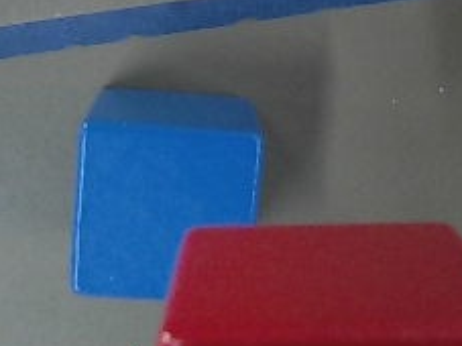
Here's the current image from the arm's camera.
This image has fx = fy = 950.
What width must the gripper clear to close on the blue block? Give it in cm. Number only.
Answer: 4.8
